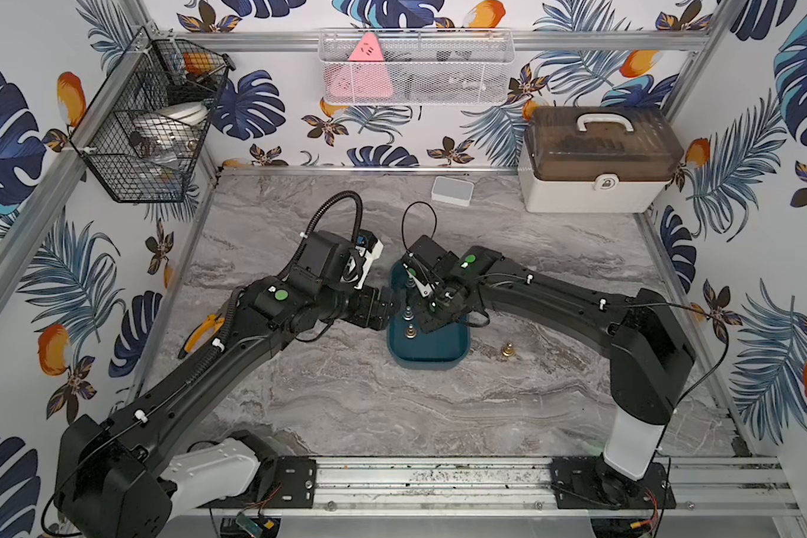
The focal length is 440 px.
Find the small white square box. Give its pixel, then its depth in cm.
(454, 191), 117.4 cm
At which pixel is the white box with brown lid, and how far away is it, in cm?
(564, 169), 104.3 cm
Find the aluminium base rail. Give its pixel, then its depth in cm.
(374, 483), 77.4 cm
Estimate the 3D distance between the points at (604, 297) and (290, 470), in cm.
61.2
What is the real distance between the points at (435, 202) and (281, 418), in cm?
62.6
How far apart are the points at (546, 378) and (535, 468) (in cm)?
16.5
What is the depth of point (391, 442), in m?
0.808
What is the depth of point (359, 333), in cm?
93.6
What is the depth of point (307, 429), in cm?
82.1
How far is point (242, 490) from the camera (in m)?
0.631
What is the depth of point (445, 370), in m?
0.886
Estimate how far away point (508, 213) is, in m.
1.139
